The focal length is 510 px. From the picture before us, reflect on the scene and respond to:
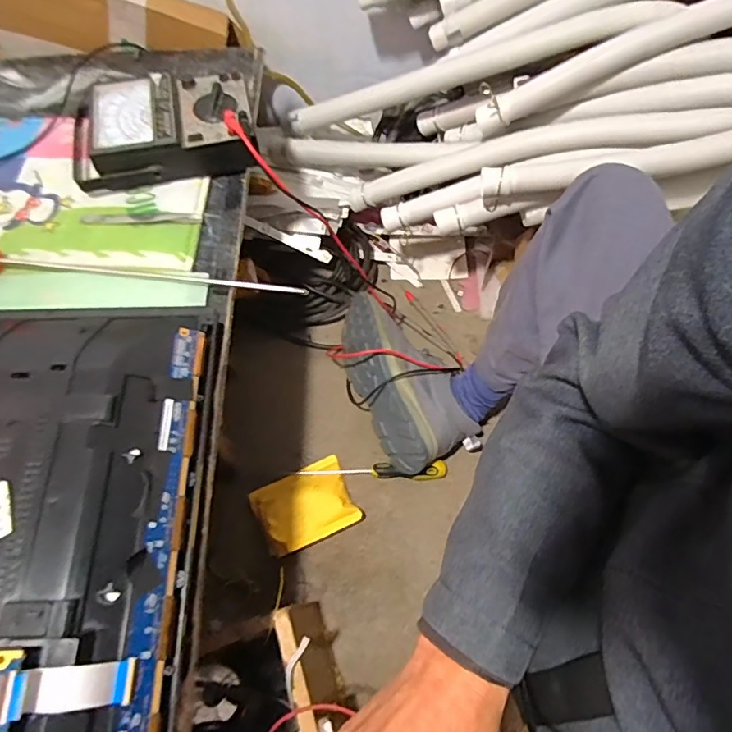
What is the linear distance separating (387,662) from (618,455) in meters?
0.44

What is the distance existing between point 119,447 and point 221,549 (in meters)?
0.32

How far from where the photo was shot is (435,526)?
0.67 meters

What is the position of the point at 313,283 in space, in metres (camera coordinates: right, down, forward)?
(-0.085, -0.133, 0.826)

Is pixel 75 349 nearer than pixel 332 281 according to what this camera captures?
Yes

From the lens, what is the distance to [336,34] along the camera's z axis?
0.72 metres

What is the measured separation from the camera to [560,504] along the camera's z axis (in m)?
0.31

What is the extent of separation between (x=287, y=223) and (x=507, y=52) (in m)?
0.35

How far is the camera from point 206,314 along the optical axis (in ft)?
1.52

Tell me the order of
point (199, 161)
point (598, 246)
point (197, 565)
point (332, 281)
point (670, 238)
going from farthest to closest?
point (332, 281) > point (199, 161) > point (598, 246) > point (197, 565) > point (670, 238)

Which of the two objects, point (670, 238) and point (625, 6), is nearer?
point (670, 238)

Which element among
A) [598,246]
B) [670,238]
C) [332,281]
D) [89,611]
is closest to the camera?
[670,238]

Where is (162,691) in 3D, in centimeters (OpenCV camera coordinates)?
(-13.8, 22.0, 34.6)

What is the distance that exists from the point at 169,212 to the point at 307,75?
38.3 cm

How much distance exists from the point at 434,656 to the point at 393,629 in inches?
14.28

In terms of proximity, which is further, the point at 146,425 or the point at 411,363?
the point at 411,363

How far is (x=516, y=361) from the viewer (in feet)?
1.98

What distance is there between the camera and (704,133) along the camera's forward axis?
578mm

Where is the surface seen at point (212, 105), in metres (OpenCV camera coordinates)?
(-0.160, -0.271, 0.532)

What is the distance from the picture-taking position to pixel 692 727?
0.779 feet

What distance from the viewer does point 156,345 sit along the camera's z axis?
43.3cm

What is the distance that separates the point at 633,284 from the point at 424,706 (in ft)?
0.86

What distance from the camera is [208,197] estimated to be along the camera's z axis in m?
0.55
